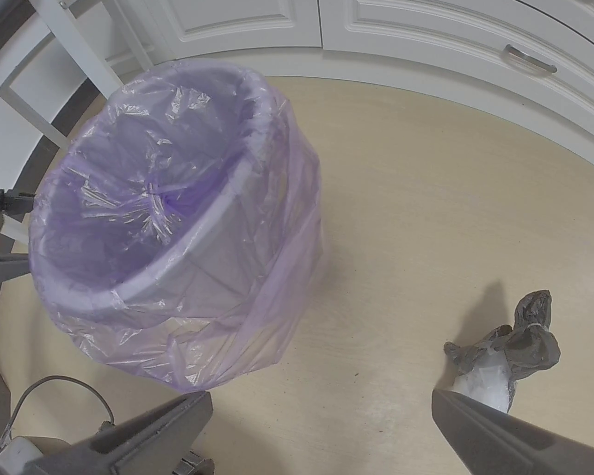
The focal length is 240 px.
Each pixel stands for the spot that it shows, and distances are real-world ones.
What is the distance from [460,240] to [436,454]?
12.73 inches

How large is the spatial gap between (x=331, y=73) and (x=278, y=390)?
644 millimetres

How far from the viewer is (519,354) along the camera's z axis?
165mm

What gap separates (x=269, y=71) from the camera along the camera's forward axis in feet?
1.834

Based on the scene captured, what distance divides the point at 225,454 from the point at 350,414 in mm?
198

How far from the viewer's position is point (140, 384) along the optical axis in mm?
315

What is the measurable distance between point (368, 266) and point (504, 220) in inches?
10.32

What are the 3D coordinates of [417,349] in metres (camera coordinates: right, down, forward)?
(0.164, 0.149, 0.279)

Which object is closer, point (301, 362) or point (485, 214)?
point (301, 362)

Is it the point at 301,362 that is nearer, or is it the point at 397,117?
the point at 301,362

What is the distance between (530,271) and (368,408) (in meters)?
0.343

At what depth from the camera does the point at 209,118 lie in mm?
209

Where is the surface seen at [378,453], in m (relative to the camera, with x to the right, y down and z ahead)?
(0.106, 0.283, 0.229)

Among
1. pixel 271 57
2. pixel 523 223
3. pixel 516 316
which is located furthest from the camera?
pixel 271 57

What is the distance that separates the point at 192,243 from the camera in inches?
4.09

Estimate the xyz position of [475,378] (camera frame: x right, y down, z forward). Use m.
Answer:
(0.211, 0.159, 0.206)

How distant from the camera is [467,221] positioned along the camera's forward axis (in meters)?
0.340

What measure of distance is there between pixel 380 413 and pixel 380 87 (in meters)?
0.636

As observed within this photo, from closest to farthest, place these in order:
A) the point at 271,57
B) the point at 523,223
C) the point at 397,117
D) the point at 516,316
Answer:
the point at 516,316 < the point at 523,223 < the point at 397,117 < the point at 271,57

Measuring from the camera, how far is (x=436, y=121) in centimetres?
43.5

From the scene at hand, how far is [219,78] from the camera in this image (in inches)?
7.19

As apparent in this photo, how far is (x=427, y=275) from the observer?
12.50 inches
